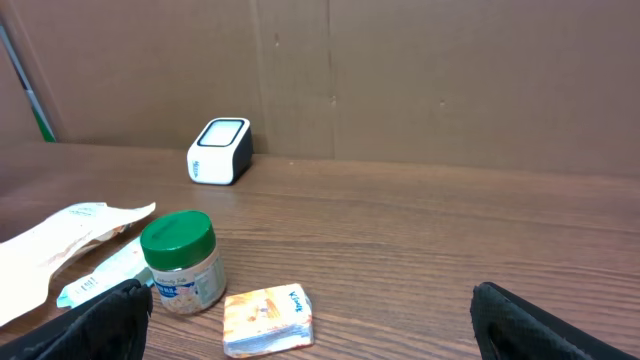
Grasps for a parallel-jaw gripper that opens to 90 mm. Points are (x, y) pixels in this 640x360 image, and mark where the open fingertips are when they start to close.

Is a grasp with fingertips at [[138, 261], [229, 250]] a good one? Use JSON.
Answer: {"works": true}

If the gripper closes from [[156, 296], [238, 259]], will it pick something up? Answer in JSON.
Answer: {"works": false, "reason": "slips"}

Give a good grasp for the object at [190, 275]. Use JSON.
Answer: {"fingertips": [[136, 270], [226, 239]]}

